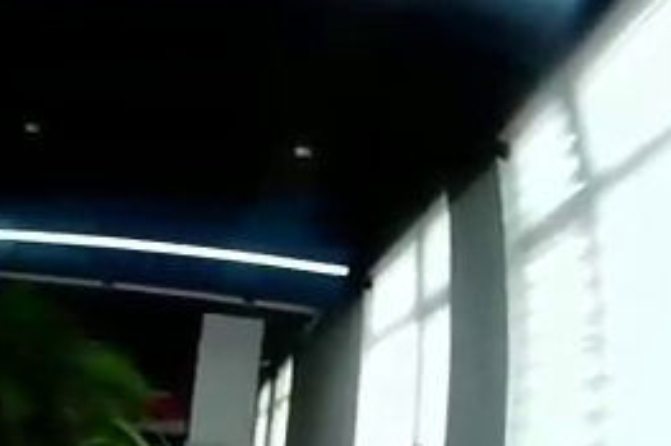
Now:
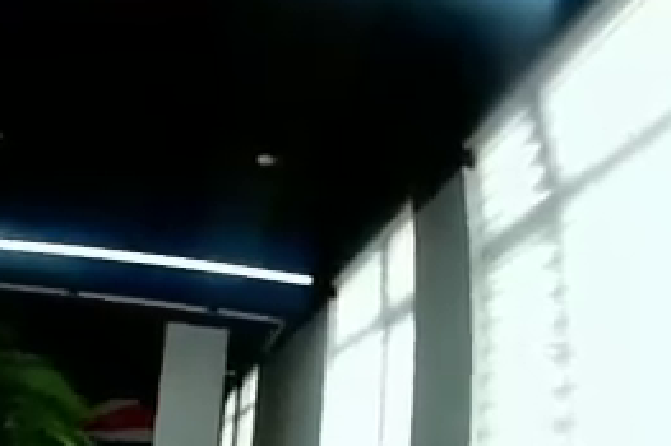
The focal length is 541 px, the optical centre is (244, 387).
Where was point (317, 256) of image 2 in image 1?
[353, 247]
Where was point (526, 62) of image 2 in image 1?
[558, 55]
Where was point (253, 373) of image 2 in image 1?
[288, 363]
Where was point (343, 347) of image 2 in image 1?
[379, 338]
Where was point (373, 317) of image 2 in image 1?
[409, 308]
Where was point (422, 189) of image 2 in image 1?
[456, 182]
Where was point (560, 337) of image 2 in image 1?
[594, 329]
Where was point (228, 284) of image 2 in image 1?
[264, 274]
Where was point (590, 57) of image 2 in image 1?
[621, 50]
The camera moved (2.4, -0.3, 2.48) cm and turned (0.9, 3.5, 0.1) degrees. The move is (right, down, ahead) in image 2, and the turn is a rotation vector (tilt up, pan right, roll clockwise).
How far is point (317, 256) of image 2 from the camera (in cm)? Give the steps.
Match in image 1: (353, 247)
Lens distortion: small
Without the rotation = (353, 247) rotated by (-0.9, -3.5, -0.1) degrees = (318, 257)
Shift in x = 318 - 317 = 1 px, too small to triangulate
Depth ≈ 415.5 cm
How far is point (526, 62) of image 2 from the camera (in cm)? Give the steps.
Match in image 1: (558, 55)
Lens distortion: too large to triangulate
Depth ≈ 189.8 cm
